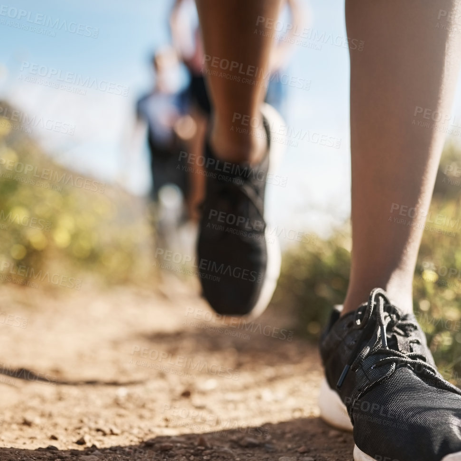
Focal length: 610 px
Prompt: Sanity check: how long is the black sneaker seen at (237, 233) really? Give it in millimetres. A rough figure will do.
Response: 248

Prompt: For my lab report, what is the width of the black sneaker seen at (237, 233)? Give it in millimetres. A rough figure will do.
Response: 88

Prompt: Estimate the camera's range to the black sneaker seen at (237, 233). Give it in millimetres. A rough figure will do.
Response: 699

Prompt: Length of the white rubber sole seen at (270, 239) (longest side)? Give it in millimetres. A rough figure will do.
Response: 252

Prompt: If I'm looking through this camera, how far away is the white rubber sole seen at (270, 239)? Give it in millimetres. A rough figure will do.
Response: 733

